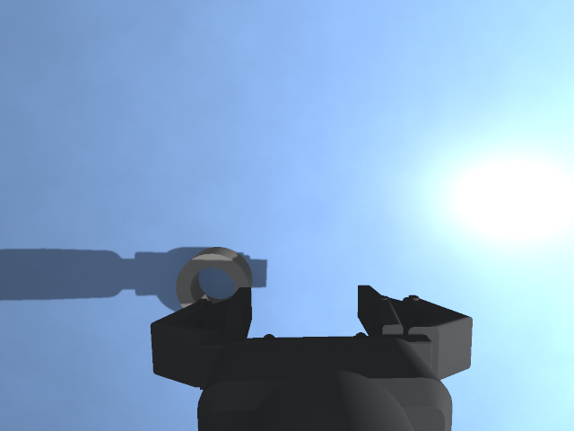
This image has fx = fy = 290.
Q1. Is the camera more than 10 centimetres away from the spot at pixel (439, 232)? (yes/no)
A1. Yes.

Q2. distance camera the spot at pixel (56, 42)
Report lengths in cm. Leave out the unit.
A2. 20.0

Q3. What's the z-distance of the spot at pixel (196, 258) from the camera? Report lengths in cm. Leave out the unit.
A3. 20.2

